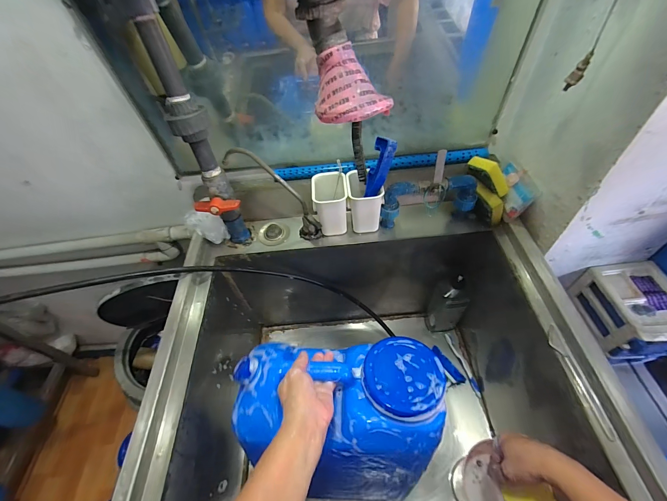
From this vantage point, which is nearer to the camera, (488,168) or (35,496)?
(488,168)

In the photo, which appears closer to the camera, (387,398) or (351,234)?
(387,398)

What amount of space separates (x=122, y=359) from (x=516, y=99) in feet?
3.82

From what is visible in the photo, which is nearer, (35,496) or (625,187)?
(625,187)

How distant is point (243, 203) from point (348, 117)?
51.2 centimetres

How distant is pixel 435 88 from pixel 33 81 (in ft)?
2.44

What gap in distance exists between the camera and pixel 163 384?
0.50 m

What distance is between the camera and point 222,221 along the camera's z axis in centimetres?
67.7

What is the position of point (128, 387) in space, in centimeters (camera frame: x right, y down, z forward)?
(-53.7, 35.9, 79.6)

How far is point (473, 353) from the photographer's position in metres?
0.91

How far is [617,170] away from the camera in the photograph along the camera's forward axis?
0.45m

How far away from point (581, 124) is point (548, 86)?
4.53 inches

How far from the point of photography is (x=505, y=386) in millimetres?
859

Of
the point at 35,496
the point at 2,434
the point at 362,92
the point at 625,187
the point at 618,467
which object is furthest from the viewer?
the point at 2,434

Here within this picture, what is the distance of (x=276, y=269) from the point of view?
74.2cm

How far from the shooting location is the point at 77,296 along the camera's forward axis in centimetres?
136.6

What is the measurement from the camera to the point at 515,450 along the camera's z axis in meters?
0.43

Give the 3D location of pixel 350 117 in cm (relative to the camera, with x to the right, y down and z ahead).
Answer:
(1.4, -11.1, 25.4)

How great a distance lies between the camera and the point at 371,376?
450 mm

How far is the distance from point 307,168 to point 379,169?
19.9 cm

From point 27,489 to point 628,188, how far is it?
2.15 m

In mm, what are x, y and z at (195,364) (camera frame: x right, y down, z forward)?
(-247, 204, 545)

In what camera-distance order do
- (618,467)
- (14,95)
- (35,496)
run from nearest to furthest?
(618,467) → (14,95) → (35,496)
